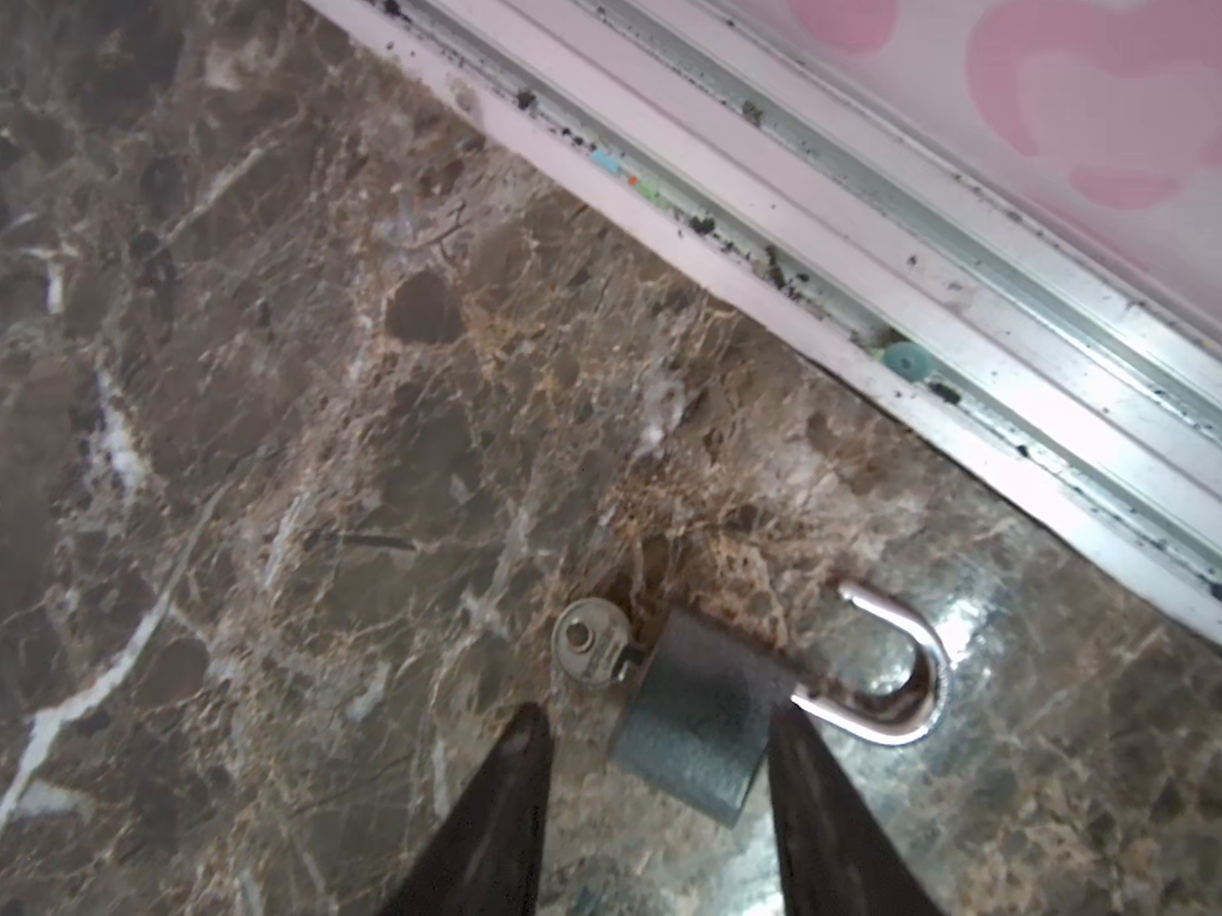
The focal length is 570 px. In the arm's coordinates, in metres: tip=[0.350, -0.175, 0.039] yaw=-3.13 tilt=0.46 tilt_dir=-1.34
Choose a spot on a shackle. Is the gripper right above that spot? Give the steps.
Shackle: pixel (898, 673)
Where the gripper would land: (659, 683)
Gap right in the image: about 0.050 m
Gap up in the image: about -0.002 m
Image right, in the arm's axes = (cos(yaw), sin(yaw)) = (cos(-3.13), sin(-3.13)) = (-1.000, -0.012)
Image up, in the arm's axes = (-sin(yaw), cos(yaw)) = (0.012, -1.000)
Move = gap right * image right + gap up * image up = 0.050 * (-1.000, -0.012) + (-0.002) * (0.012, -1.000) = (-0.050, 0.001) m
Goal = tip + move = (0.350, -0.175) + (-0.050, 0.001) = (0.300, -0.174) m
Distance to move = sqrt((-0.050)^2 + 0.001^2) = 0.050 m
Lined up (within 0.02 m)? 0.050 >= 0.02, so no
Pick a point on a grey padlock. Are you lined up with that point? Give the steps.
Grey padlock: pixel (696, 715)
Where the gripper would land: (659, 683)
Gap right in the image: about 0.007 m
Gap up in the image: about -0.006 m
Image right, in the arm's axes = (cos(yaw), sin(yaw)) = (cos(-3.13), sin(-3.13)) = (-1.000, -0.012)
Image up, in the arm's axes = (-sin(yaw), cos(yaw)) = (0.012, -1.000)
Move = gap right * image right + gap up * image up = 0.007 * (-1.000, -0.012) + (-0.006) * (0.012, -1.000) = (-0.007, 0.006) m
Goal = tip + move = (0.350, -0.175) + (-0.007, 0.006) = (0.343, -0.169) m
Distance to move = sqrt((-0.007)^2 + 0.006^2) = 0.009 m
Lined up (within 0.02 m)? 0.009 < 0.02, so yes
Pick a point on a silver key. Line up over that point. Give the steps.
Silver key: pixel (591, 648)
Where the gripper would land: (659, 683)
Gap right in the image: about -0.016 m
Gap up in the image: about 0.002 m
Image right, in the arm's axes = (cos(yaw), sin(yaw)) = (cos(-3.13), sin(-3.13)) = (-1.000, -0.012)
Image up, in the arm's axes = (-sin(yaw), cos(yaw)) = (0.012, -1.000)
Move = gap right * image right + gap up * image up = -0.016 * (-1.000, -0.012) + 0.002 * (0.012, -1.000) = (0.016, -0.002) m
Goal = tip + move = (0.350, -0.175) + (0.016, -0.002) = (0.366, -0.177) m
Distance to move = sqrt(0.016^2 + (-0.002)^2) = 0.016 m
Lined up before the move (within 0.02 m)? 0.016 < 0.02, so yes
